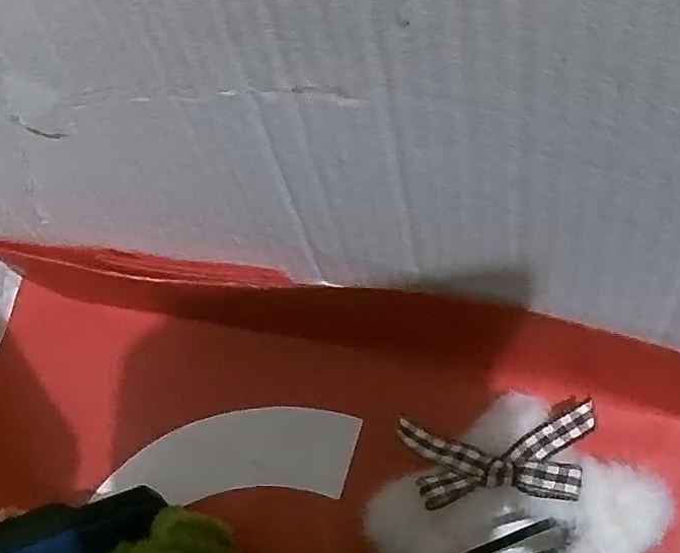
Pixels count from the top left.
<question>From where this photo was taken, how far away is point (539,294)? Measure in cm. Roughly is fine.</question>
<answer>12 cm from the camera.</answer>
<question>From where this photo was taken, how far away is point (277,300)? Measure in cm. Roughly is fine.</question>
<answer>17 cm from the camera.</answer>
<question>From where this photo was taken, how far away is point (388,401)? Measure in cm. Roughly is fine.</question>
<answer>16 cm from the camera.</answer>
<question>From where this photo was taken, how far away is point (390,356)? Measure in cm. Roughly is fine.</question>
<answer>17 cm from the camera.</answer>
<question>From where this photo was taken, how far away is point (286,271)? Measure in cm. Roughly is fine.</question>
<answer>16 cm from the camera.</answer>
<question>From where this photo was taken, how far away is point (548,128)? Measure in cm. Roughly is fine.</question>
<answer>9 cm from the camera.</answer>
